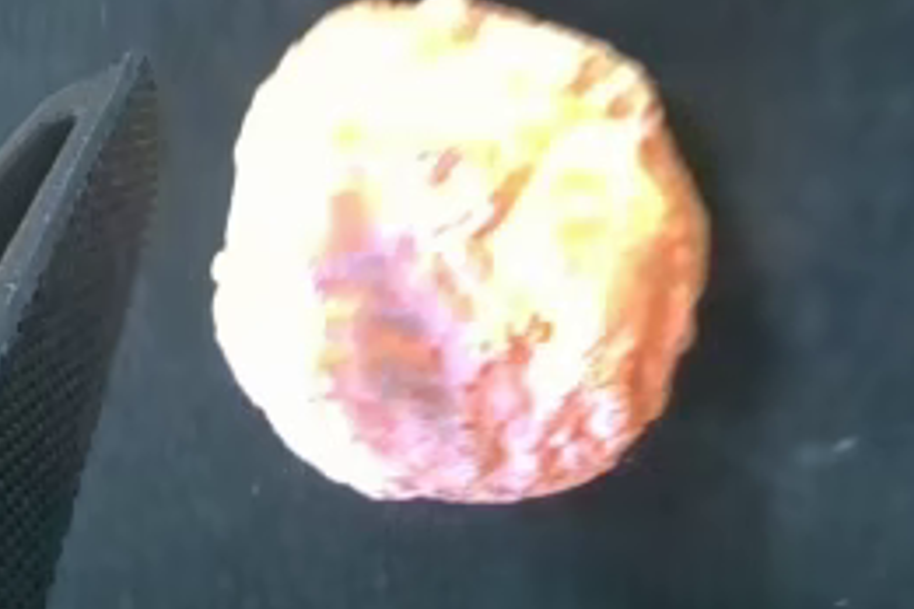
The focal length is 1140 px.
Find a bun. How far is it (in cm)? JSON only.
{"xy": [464, 246], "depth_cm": 14.9}
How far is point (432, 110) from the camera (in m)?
0.159
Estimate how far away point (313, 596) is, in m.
0.214
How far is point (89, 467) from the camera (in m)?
0.219
